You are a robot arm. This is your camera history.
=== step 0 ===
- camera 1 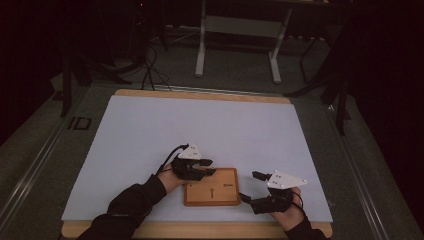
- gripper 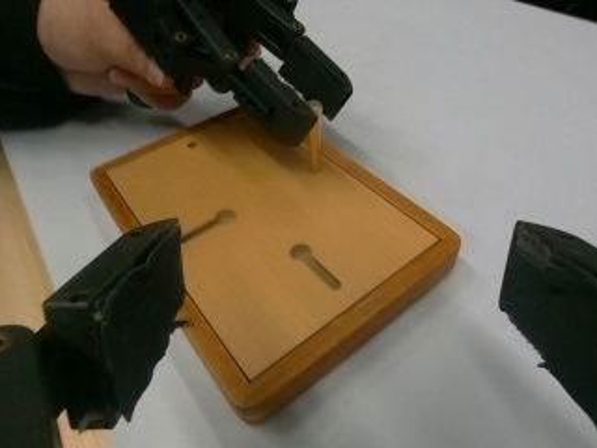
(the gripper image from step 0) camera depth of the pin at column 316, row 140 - 214 mm
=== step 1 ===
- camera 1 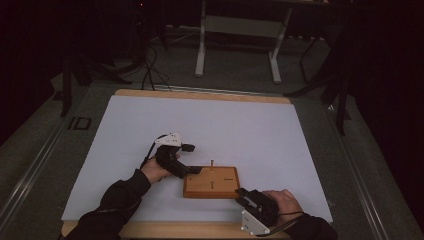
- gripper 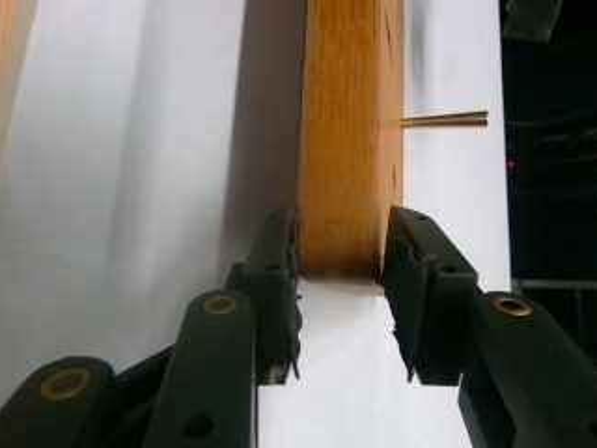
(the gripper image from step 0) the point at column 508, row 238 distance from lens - 210 mm
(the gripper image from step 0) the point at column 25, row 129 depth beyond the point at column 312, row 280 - 137 mm
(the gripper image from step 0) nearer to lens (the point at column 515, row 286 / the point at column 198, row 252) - the point at column 515, row 286
